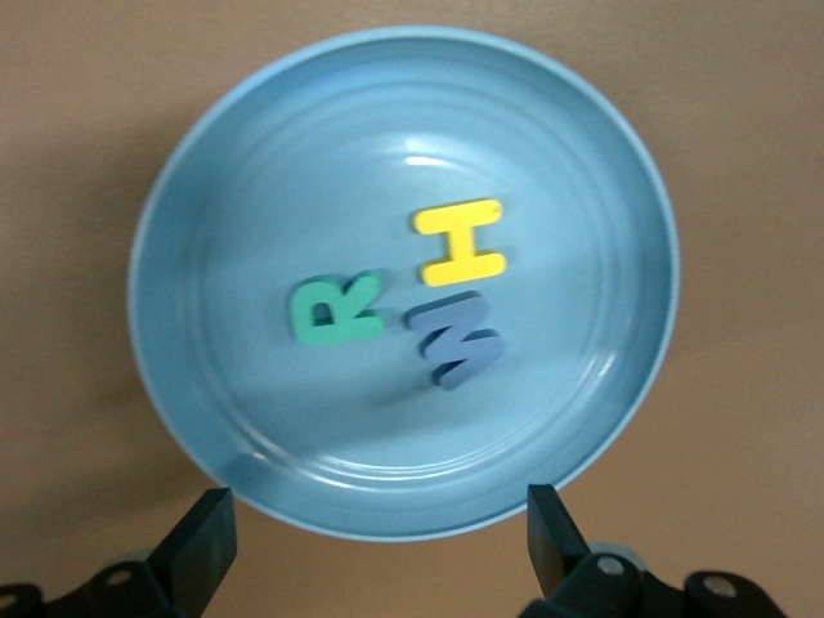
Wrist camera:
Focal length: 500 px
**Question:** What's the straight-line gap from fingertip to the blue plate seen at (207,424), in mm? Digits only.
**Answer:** 76

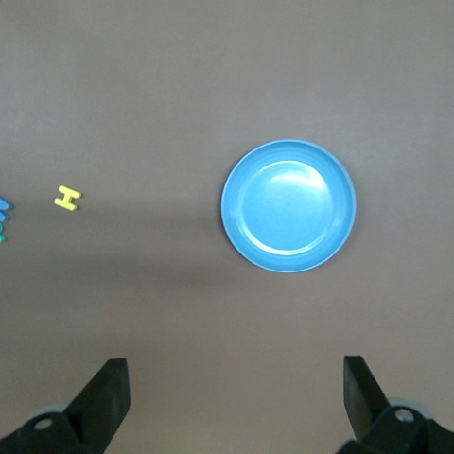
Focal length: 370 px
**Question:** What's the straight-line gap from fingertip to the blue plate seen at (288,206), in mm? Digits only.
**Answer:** 411

